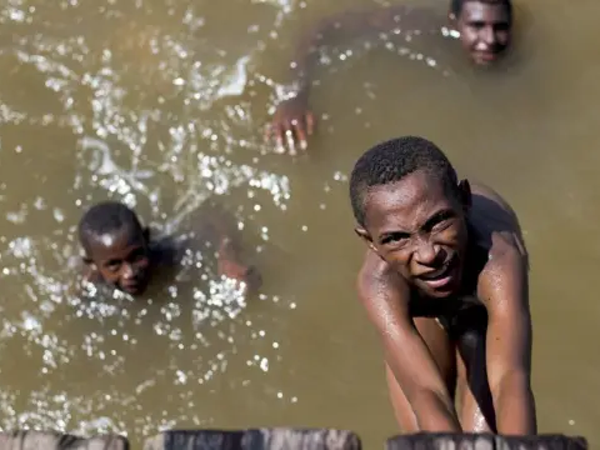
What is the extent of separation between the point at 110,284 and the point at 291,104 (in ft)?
4.20

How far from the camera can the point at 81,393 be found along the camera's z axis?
4.42m

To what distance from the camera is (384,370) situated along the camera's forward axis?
433cm

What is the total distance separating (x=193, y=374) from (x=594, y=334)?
1883 millimetres

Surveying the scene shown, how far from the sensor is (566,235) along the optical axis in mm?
4456

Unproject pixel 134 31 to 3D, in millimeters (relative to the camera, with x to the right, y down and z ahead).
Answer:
(-891, -1040, 5056)

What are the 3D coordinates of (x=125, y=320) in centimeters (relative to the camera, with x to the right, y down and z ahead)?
(-84, 46, 455)

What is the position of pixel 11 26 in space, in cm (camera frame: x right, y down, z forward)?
(-156, -107, 512)

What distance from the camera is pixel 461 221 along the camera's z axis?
2292mm

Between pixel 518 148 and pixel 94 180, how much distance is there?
2143 millimetres

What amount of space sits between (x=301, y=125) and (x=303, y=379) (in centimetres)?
127

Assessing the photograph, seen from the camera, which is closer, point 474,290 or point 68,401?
point 474,290

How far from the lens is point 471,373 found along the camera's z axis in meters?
3.00

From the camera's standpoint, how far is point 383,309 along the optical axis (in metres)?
2.63

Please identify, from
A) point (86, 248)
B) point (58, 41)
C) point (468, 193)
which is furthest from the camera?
point (58, 41)

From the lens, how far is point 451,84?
478 cm

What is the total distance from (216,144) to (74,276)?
0.97 meters

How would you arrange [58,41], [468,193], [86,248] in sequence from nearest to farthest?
[468,193]
[86,248]
[58,41]

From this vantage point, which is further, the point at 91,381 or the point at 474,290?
the point at 91,381

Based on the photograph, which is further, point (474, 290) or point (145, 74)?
point (145, 74)

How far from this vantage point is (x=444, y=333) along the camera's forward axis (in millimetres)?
3046

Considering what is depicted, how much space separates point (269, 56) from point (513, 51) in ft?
4.19

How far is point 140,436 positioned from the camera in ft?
14.2
